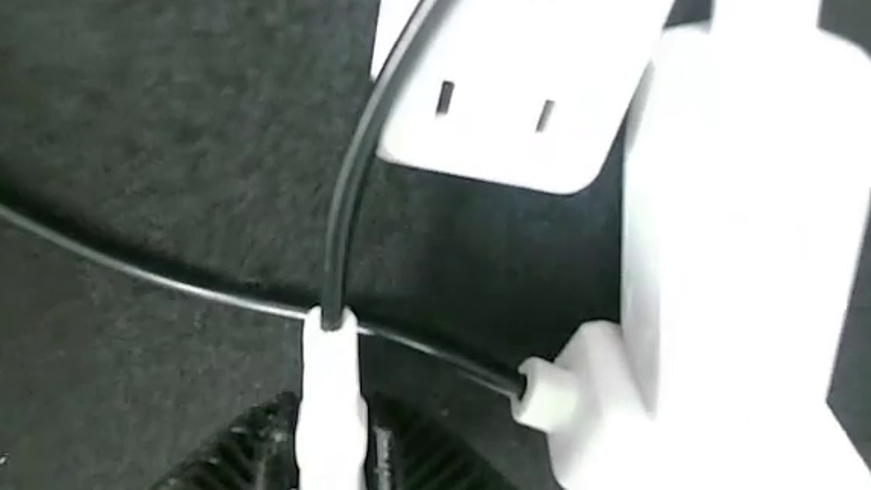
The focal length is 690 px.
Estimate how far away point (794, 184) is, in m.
0.076
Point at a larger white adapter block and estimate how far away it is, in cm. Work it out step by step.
Pixel: (517, 93)
Edge pixels: (443, 24), (627, 104)
Apparent span = sqrt((627 - 443)^2 + (104 - 24)^2) = 201 px
True span ≈ 2.5 cm
Distance from the camera = focal length * true span / apparent span = 690 * 2.5 / 201 = 8.6 cm
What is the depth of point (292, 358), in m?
0.131
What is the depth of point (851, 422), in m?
0.128
